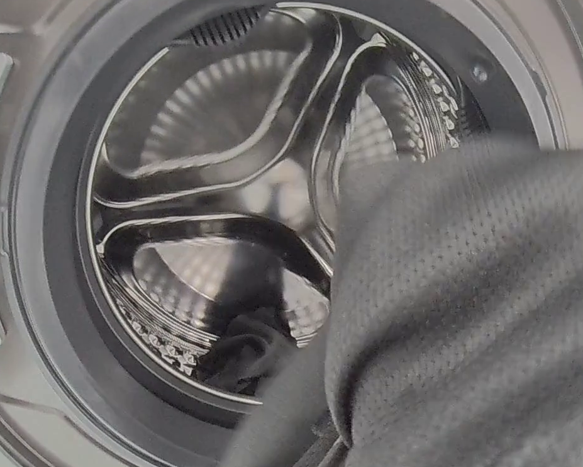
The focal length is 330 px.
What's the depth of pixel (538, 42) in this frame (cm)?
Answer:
14.5 centimetres
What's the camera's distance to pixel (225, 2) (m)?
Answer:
0.141 metres
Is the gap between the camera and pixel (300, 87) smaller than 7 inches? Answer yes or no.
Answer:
no
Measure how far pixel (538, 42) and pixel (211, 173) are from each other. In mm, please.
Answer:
364 millimetres
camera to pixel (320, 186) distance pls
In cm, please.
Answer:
43.4 centimetres
